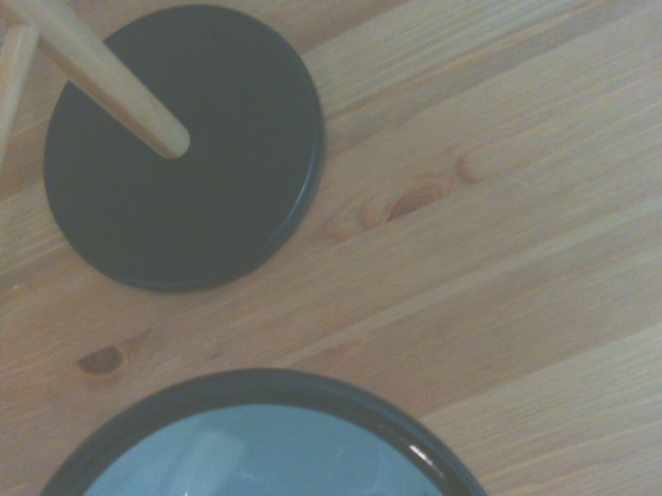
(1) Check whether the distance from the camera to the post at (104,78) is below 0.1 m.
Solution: No
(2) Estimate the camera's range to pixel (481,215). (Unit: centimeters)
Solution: 30.4
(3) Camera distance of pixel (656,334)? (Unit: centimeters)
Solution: 27.9
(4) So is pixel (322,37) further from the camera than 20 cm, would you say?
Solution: Yes
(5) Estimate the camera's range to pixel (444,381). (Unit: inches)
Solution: 11.5
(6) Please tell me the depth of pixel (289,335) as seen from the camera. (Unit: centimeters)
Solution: 31.3
